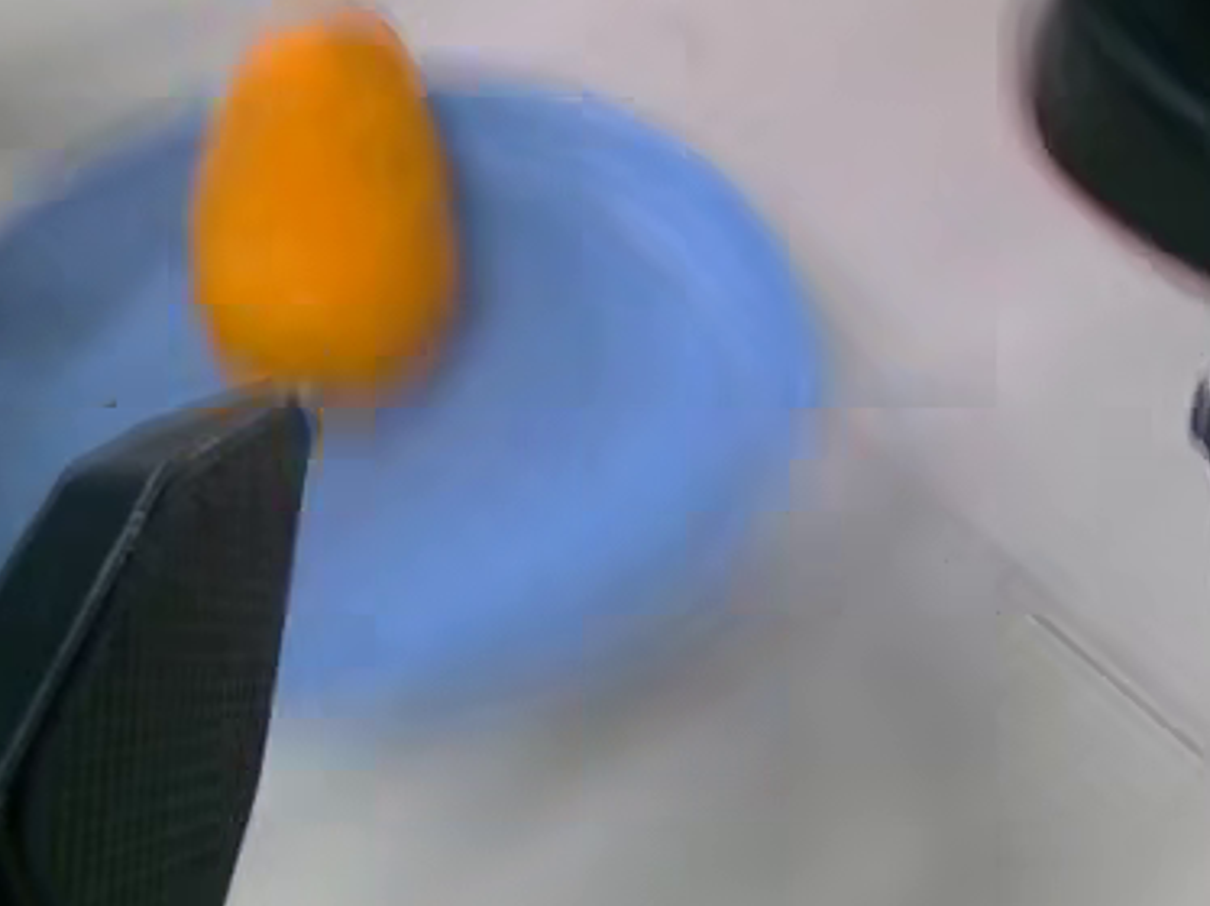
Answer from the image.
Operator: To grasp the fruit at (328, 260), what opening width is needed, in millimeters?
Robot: About 55 millimeters
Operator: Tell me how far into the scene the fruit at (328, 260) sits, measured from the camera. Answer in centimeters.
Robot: About 25.9 centimeters
